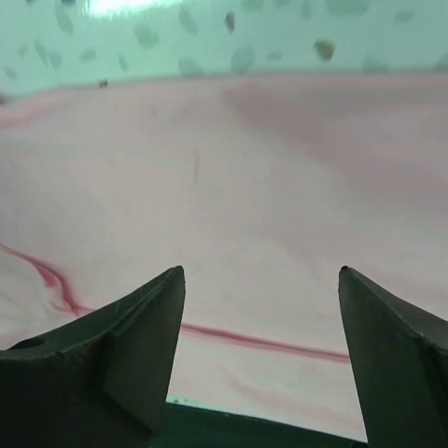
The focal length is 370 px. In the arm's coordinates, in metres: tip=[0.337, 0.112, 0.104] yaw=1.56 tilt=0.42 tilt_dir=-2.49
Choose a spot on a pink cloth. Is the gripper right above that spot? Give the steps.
Pink cloth: pixel (261, 184)
Spot straight below the gripper: (302, 180)
Gap right in the image ≈ -0.027 m
Gap up in the image ≈ -0.006 m
Image right, in the arm's axes = (cos(yaw), sin(yaw)) = (cos(1.56), sin(1.56)) = (0.011, 1.000)
Image up, in the arm's axes = (-sin(yaw), cos(yaw)) = (-1.000, 0.011)
Move = gap right * image right + gap up * image up = -0.027 * (0.011, 1.000) + (-0.006) * (-1.000, 0.011) = (0.006, -0.027) m
Goal = tip + move = (0.337, 0.112) + (0.006, -0.027) = (0.343, 0.085) m
Length of the move = sqrt(0.006^2 + (-0.027)^2) = 0.028 m
Lined up (within 0.02 m)? 0.028 >= 0.02, so no
